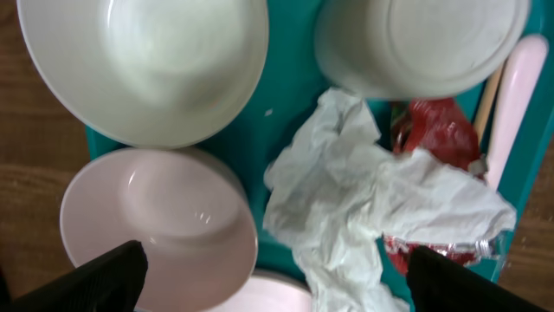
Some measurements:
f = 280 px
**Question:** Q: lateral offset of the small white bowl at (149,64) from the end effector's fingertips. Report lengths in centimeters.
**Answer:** 8.3 to the left

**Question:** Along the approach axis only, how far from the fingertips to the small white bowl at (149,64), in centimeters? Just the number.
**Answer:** 11.8

